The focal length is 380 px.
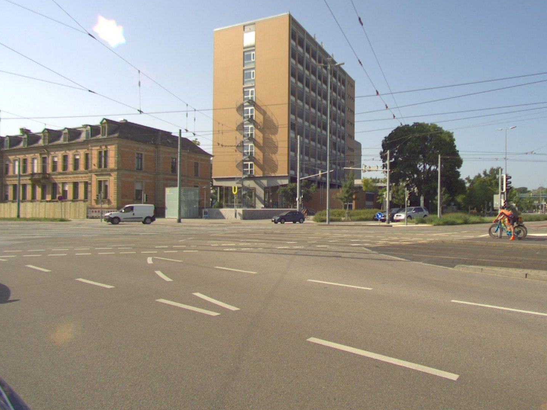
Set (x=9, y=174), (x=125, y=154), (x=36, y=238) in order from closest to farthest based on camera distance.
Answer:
(x=36, y=238), (x=125, y=154), (x=9, y=174)

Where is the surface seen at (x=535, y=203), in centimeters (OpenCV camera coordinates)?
(4690, -31, 6479)

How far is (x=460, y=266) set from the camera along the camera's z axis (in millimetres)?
10200

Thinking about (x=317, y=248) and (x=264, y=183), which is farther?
(x=264, y=183)

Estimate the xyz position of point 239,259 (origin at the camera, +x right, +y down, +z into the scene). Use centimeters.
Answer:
(-101, 161, 1165)

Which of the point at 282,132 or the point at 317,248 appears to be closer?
the point at 317,248

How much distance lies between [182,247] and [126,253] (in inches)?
96.0

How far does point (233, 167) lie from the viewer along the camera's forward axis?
78.7 meters

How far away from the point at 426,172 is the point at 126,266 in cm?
7163

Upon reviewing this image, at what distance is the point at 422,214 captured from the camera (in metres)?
42.8

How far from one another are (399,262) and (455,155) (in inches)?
2862

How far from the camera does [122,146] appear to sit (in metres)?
55.1

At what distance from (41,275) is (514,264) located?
12.1 m

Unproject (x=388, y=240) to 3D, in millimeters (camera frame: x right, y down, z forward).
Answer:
(5768, 1744, 18668)

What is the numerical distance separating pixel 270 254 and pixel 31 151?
65.9 m

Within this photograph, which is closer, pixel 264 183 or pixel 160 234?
pixel 160 234

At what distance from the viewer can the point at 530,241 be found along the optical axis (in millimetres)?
17453

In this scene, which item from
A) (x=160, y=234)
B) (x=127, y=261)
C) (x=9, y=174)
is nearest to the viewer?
(x=127, y=261)

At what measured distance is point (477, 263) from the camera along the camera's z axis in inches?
417

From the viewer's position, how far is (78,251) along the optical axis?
553 inches

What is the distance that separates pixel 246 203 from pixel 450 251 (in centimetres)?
6388

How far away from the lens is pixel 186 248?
15.3 meters

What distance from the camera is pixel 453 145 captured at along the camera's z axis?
73.9 m
